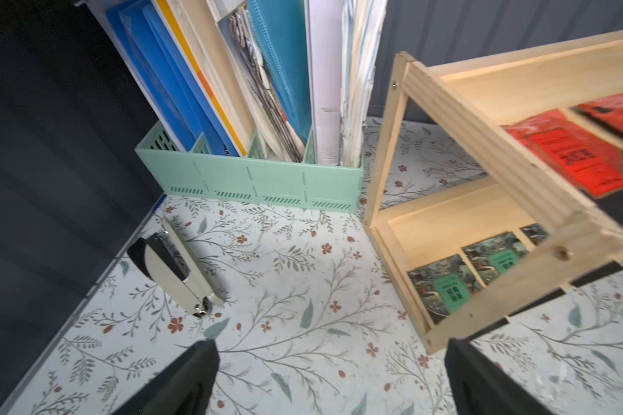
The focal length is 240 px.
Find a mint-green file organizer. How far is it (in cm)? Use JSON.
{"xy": [250, 179], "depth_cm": 36.1}
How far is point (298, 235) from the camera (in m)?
0.37
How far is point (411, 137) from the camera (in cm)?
51.1
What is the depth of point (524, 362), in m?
0.28
